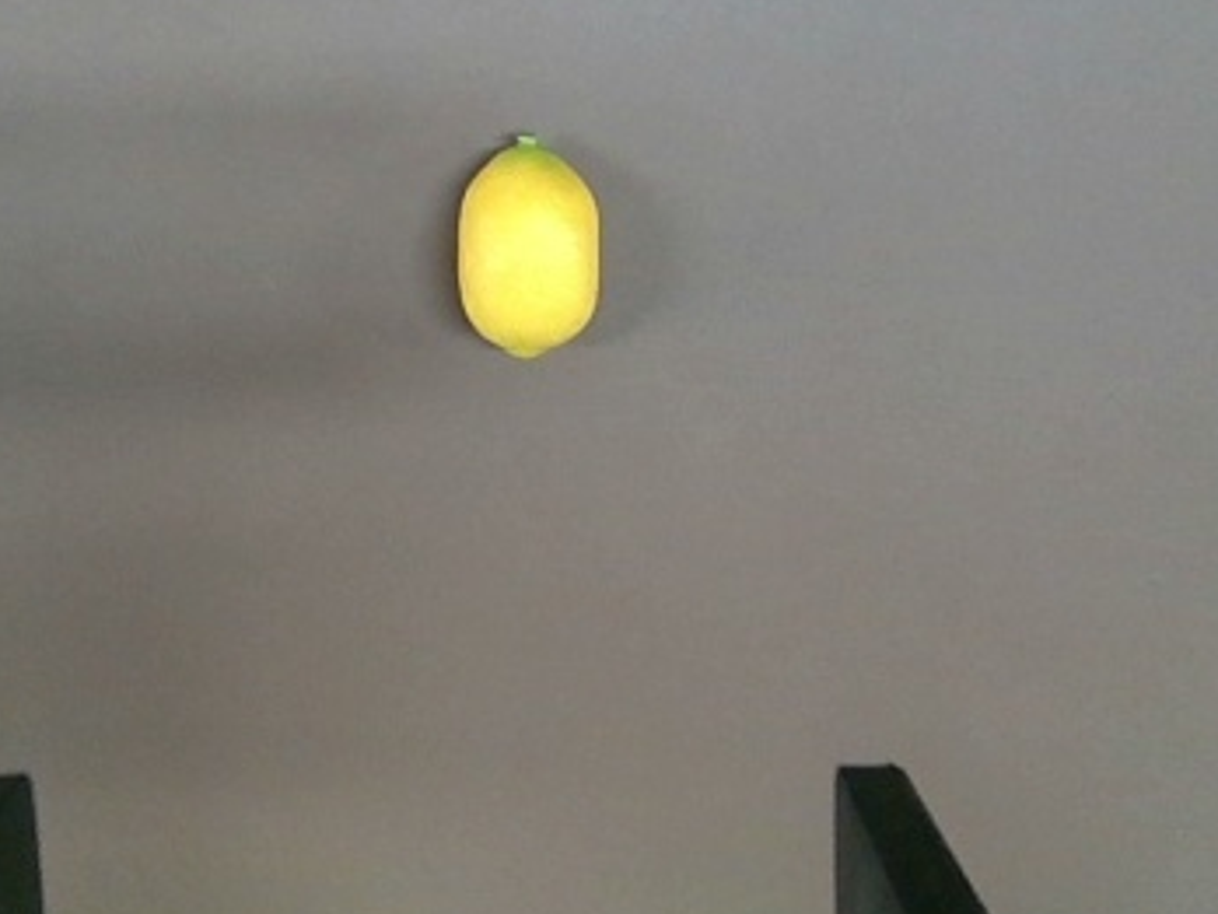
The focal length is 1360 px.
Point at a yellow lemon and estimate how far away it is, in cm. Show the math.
Pixel: (526, 211)
Endpoints: (528, 138), (528, 355)
Span in pixels = 355 - 138 = 217 px
True span: about 9.1 cm
Distance from the camera = focal length * true span / span in pixels = 1360 * 9.1 / 217 = 57.0 cm
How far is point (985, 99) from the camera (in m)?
0.592
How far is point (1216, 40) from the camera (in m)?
0.584
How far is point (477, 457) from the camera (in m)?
0.635
